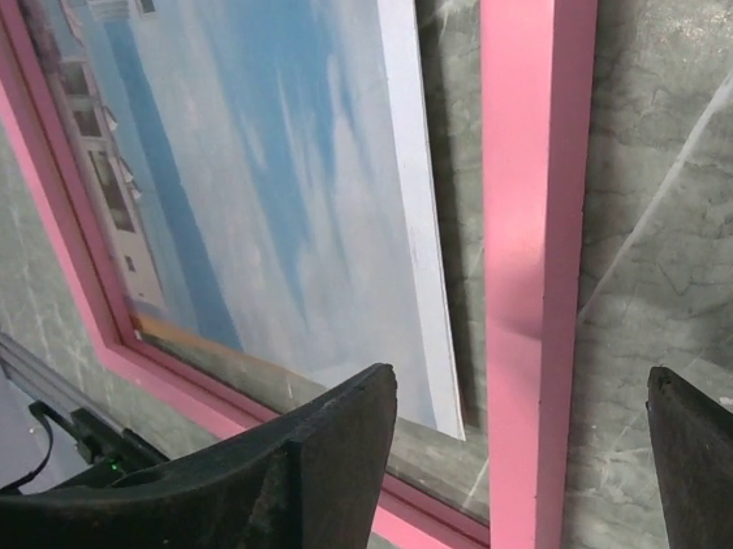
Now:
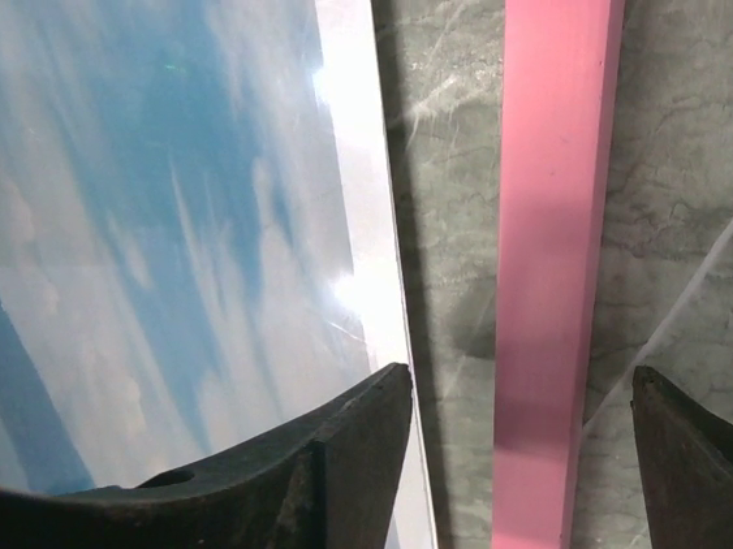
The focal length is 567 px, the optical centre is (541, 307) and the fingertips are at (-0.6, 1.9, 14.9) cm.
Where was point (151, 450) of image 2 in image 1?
[268, 308]
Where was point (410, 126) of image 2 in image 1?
[441, 23]
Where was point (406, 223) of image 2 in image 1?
[438, 114]
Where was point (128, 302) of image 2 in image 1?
[253, 183]
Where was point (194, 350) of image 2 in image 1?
[294, 225]
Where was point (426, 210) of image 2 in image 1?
[454, 100]
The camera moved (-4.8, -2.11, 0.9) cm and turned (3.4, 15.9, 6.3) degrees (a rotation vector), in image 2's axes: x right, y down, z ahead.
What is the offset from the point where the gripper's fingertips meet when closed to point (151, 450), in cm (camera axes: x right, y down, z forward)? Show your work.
In image 1: (268, 308)
Lens distortion: small
With the camera's turn undone = (268, 308) rotated by (-3.4, -15.9, -6.3) degrees = (40, 392)
Shift in x = 40 - 151 = -111 px
Pixels from centre = 40 - 541 = -501 px
Depth = (focal length * move right - pixels from centre * move ahead) / shift = (567 * (-4.8) - (-501) * 0.9) / (-111) = (-2721.6 - (-450.9)) / (-111) = -2270.7 / (-111) = 20.5 cm
Right of the camera: about -14.3 cm
Down from the camera: about 5.3 cm
From the fingertips = (right, down, depth) - fingertips = (-14.3, 5.3, 20.5) - (-0.6, 1.9, 14.9) = (-13.7, 3.4, 5.6) cm
Between the fingers? no
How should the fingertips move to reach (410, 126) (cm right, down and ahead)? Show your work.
In image 1: (441, 23)
Lens distortion: small
With the camera's turn undone = (441, 23) rotated by (-3.4, -15.9, -6.3) degrees = (239, 60)
Shift in x = 239 - 410 = -171 px
Pixels from centre = 239 - 541 = -302 px
Depth = (focal length * move right - pixels from centre * move ahead) / shift = (567 * (-4.8) - (-302) * 0.9) / (-171) = (-2721.6 - (-271.8)) / (-171) = -2449.8 / (-171) = 14.3 cm
Right of the camera = (x - centre x) * depth / focal length = (410 - 541) * 14.3 / 567 = -3.3 cm
Down from the camera = (y - centre y) * depth / focal length = (126 - 307) * 14.3 / 567 = -4.6 cm
From the fingertips = (right, down, depth) - fingertips = (-3.3, -4.6, 14.3) - (-0.6, 1.9, 14.9) = (-2.7, -6.5, -0.6) cm
Between the fingers? no
